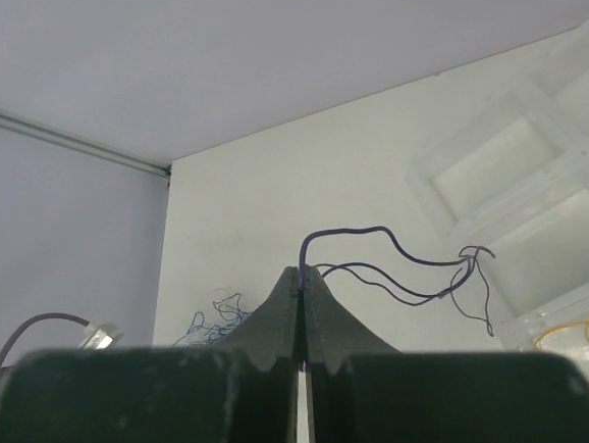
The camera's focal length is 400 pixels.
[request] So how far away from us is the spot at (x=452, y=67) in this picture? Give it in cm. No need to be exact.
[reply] Somewhere near 58 centimeters.
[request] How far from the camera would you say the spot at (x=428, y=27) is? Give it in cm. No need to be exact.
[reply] Close to 51 centimeters.
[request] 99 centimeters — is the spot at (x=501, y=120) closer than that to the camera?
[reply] Yes
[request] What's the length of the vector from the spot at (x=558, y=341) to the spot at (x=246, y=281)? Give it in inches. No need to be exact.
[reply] My estimate is 20 inches.
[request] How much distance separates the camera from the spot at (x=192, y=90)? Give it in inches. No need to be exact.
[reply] Approximately 27 inches.
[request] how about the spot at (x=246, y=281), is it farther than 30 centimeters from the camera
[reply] Yes
